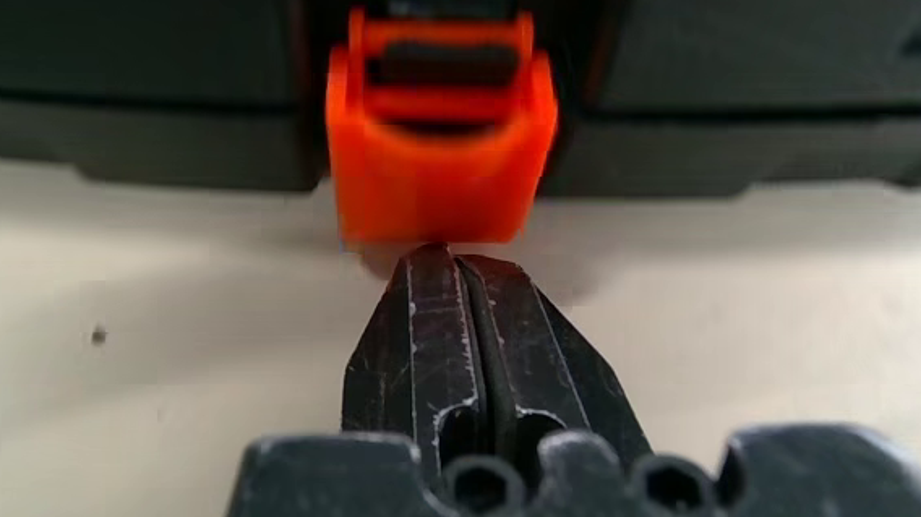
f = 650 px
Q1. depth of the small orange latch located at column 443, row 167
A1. It's roughly 7.4 centimeters from the lens.

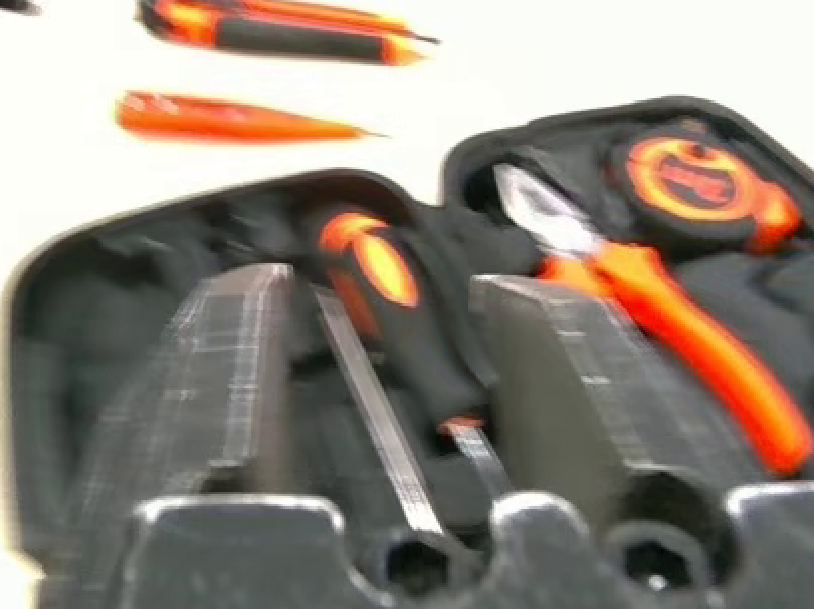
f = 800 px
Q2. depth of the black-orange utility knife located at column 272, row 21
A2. It's roughly 37.3 centimeters from the lens.

